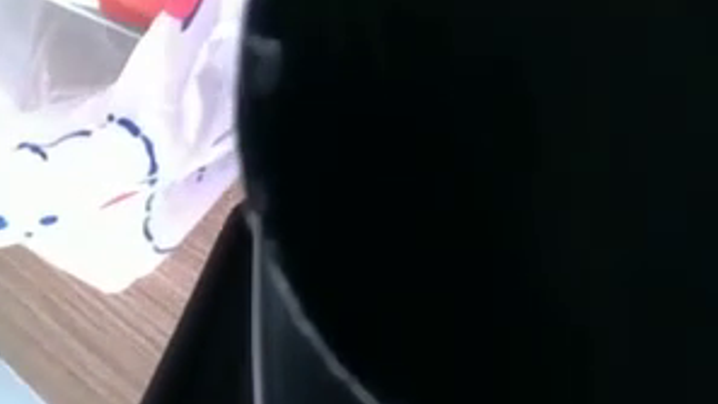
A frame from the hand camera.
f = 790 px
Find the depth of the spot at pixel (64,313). Its depth is about 32.9 centimetres.
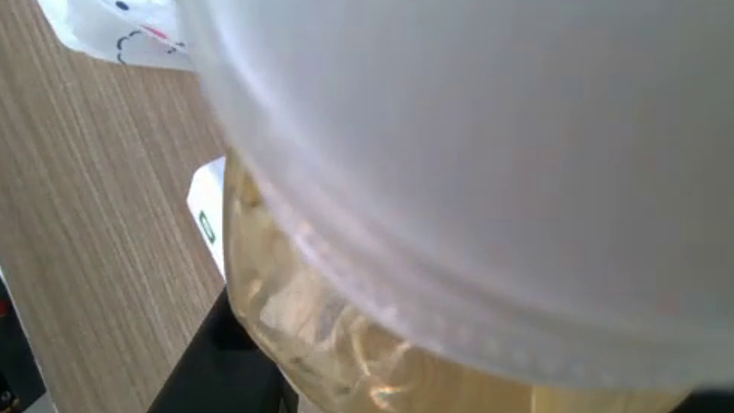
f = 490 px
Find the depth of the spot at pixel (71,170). Its depth is about 28.0 centimetres.
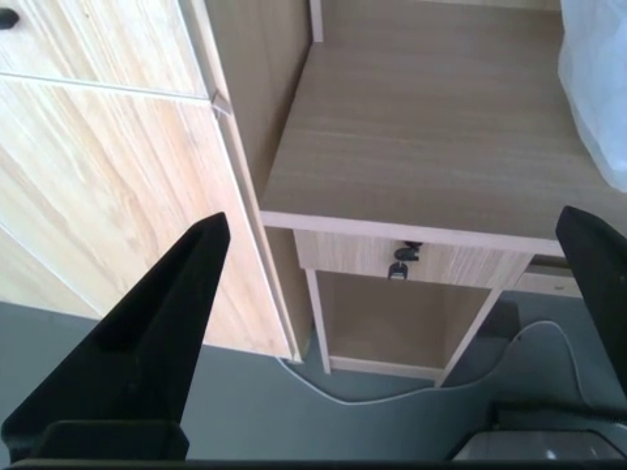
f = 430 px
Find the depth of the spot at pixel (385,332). Its depth is about 100.7 centimetres.
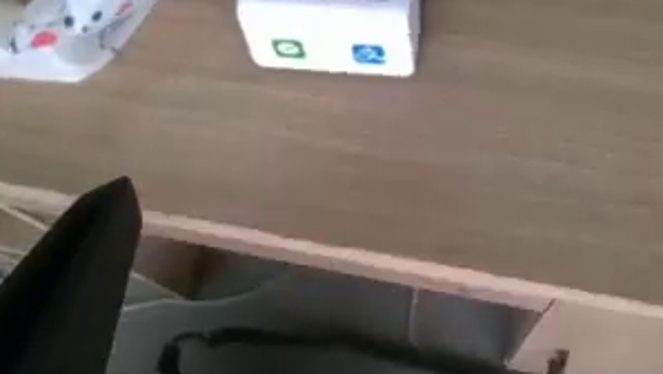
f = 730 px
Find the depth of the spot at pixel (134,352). Its depth is about 113.8 centimetres.
